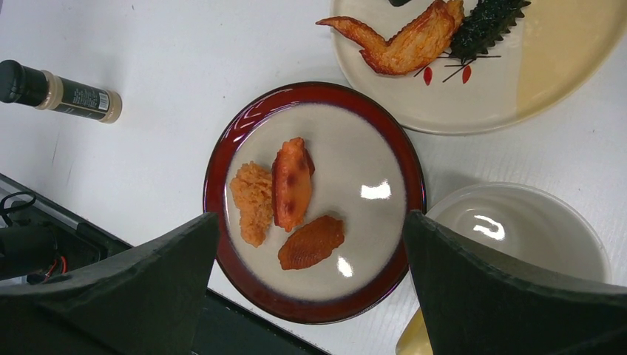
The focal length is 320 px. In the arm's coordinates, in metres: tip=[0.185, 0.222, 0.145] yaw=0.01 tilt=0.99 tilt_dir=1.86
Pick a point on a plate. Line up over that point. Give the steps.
Plate: pixel (367, 179)
Where the gripper would land: (370, 209)
Gap right in the picture ≈ -0.002 m
Gap up in the picture ≈ 0.024 m
Picture right, in the arm's axes = (cos(yaw), sin(yaw)) = (cos(0.01), sin(0.01)) = (1.000, 0.010)
Picture up, in the arm's axes = (-sin(yaw), cos(yaw)) = (-0.010, 1.000)
Move = gap right × picture right + gap up × picture up = -0.002 × (1.000, 0.010) + 0.024 × (-0.010, 1.000) = (-0.002, 0.024) m
Target = tip + move = (0.185, 0.222) + (-0.002, 0.024) = (0.183, 0.246) m
Length of the move = √((-0.002)² + 0.024²) = 0.024 m
Lined up to begin with (within 0.02 m)? 0.024 ≥ 0.02, so no
